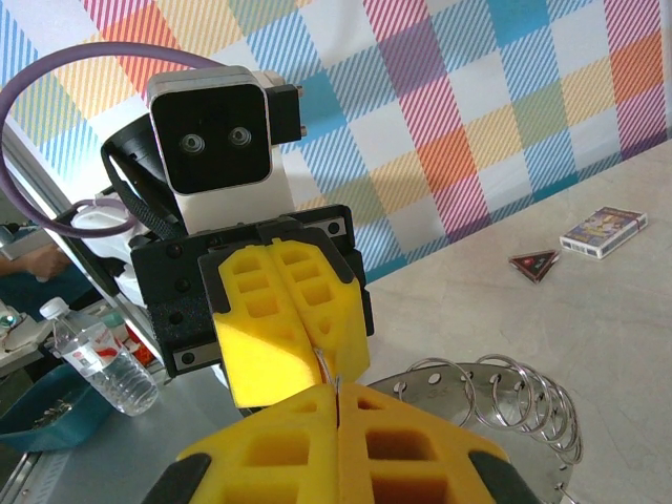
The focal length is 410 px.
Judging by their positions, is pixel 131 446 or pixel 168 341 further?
pixel 131 446

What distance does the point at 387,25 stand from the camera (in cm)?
60.4

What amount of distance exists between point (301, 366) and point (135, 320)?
2.294 feet

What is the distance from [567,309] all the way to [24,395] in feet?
3.070

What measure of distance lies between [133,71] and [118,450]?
0.563 m

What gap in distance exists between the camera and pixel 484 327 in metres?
0.518

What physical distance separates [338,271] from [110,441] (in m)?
0.679

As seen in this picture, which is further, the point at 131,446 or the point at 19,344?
the point at 19,344

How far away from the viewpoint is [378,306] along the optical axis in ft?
2.135

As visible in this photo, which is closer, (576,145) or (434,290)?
(434,290)

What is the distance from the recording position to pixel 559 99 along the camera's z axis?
2.260ft

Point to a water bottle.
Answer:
(100,352)

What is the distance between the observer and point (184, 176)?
0.165m

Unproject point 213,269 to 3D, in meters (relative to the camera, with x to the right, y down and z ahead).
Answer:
(-0.043, 0.006, 0.150)

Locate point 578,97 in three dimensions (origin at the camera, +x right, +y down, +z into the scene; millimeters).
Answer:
(418, -265, 692)

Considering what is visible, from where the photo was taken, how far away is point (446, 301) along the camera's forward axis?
58.9 centimetres

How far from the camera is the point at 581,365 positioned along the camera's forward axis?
0.418 meters

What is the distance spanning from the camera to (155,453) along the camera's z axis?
583 mm
